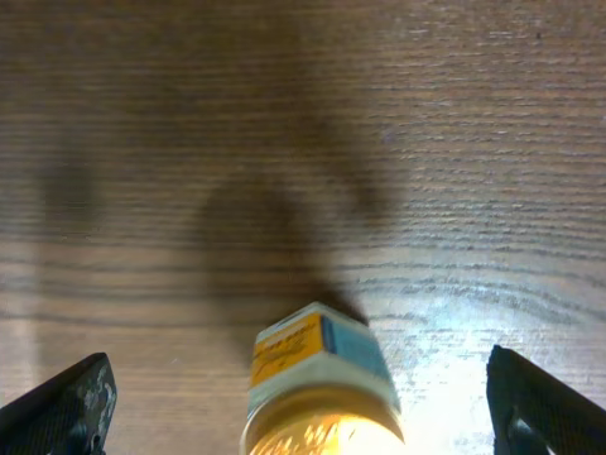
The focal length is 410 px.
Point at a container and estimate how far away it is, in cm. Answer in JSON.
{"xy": [322, 396], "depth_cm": 9.3}
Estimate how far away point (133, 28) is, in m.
0.117
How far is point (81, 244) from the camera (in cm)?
13.4
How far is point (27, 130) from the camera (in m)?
0.125
